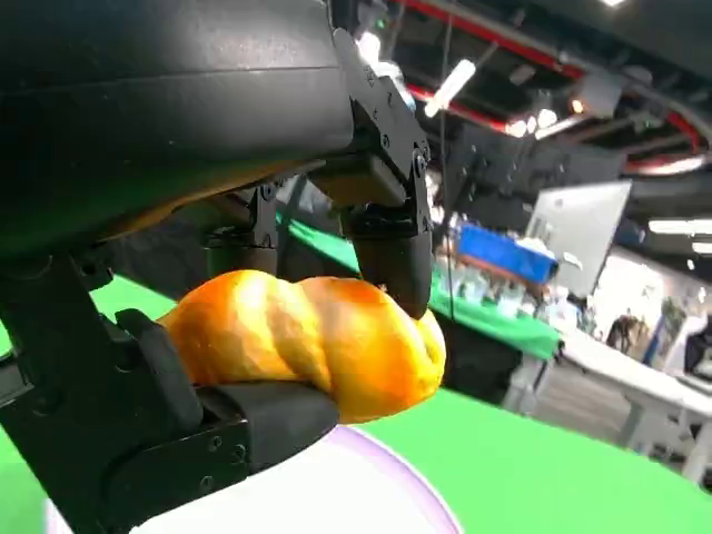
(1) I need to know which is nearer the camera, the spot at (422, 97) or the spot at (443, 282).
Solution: the spot at (443, 282)
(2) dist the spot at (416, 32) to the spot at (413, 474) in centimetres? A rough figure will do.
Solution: about 515 cm
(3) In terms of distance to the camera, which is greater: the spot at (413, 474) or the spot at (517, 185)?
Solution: the spot at (517, 185)
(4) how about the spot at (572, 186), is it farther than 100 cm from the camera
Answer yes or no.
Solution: yes
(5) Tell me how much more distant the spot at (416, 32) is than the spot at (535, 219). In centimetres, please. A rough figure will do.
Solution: about 297 cm
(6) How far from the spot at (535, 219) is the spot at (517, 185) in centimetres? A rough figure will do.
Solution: about 59 cm
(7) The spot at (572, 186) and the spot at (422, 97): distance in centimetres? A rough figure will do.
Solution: about 369 cm
